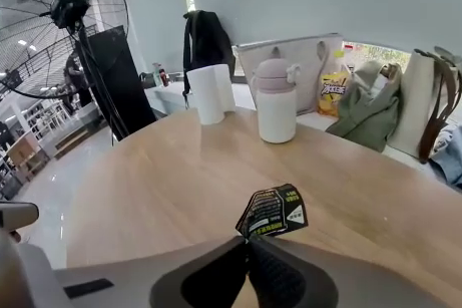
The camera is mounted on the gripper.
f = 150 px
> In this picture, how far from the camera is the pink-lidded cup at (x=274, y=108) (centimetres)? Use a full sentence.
The z-distance from the camera to the pink-lidded cup at (x=274, y=108) is 22.7 centimetres.
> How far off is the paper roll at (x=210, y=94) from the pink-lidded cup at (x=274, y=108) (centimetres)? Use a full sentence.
As the crow flies, the pink-lidded cup at (x=274, y=108) to the paper roll at (x=210, y=94) is 17.5 centimetres.
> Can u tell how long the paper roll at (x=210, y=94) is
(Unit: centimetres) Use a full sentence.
At its longest, the paper roll at (x=210, y=94) measures roughly 13.1 centimetres.
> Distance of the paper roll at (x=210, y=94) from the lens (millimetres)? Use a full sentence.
Seen from the camera, the paper roll at (x=210, y=94) lies at a depth of 326 millimetres.
